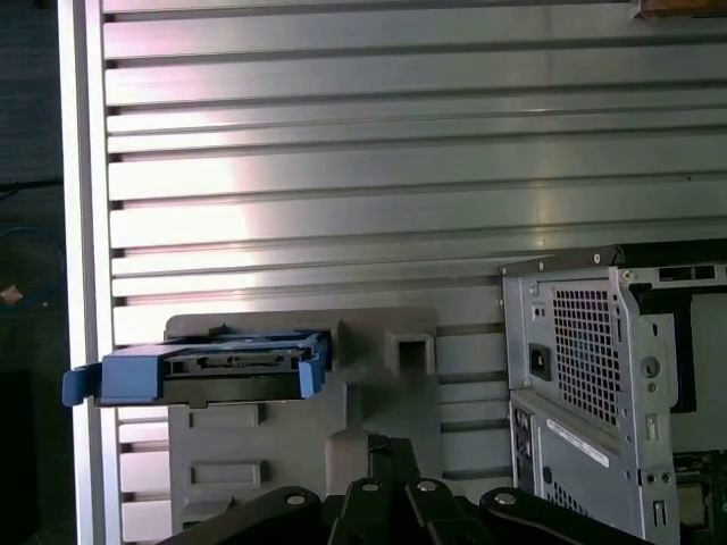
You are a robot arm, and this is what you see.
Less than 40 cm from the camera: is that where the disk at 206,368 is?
Yes
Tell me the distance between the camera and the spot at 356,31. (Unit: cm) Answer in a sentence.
The range from the camera to the spot at 356,31 is 37.6 cm.
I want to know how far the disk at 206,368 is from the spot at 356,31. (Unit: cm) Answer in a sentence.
The direct distance between the disk at 206,368 and the spot at 356,31 works out to 30.7 cm.
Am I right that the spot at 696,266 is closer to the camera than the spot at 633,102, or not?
Yes
